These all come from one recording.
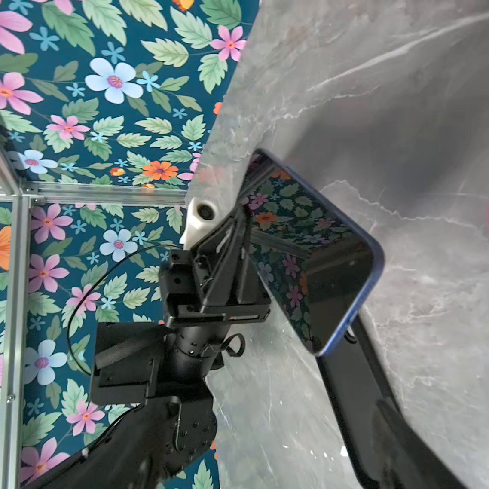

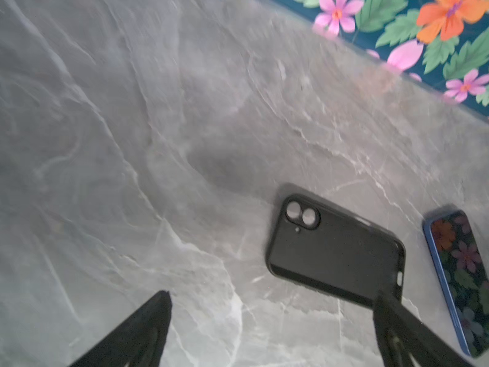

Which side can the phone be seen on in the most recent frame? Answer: right
